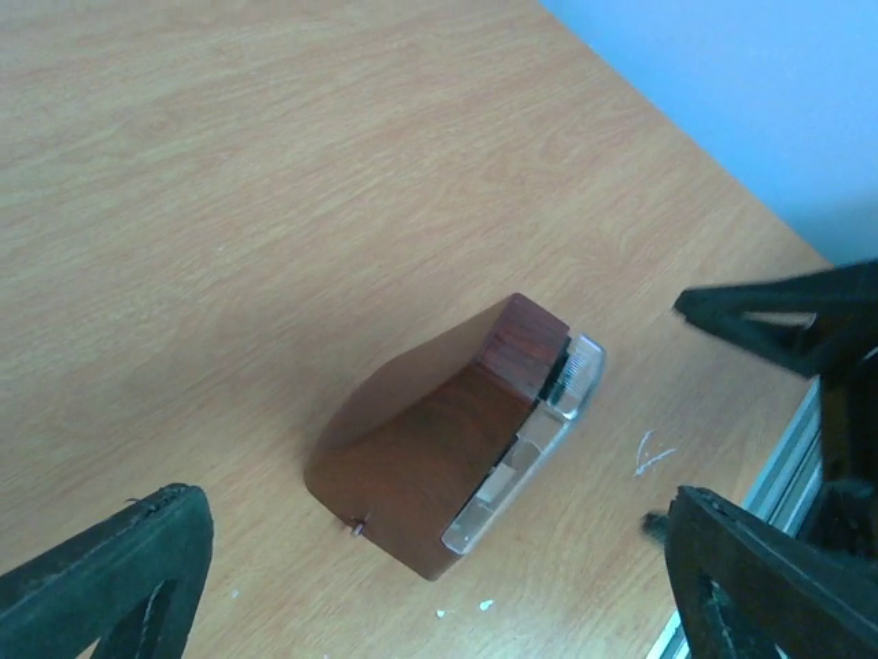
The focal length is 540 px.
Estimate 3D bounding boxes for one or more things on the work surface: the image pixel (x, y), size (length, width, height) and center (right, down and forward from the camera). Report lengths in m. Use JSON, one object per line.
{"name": "brown wooden tape dispenser", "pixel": [430, 449], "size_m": [0.095, 0.062, 0.198], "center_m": [-0.008, 0.059, 0.259]}

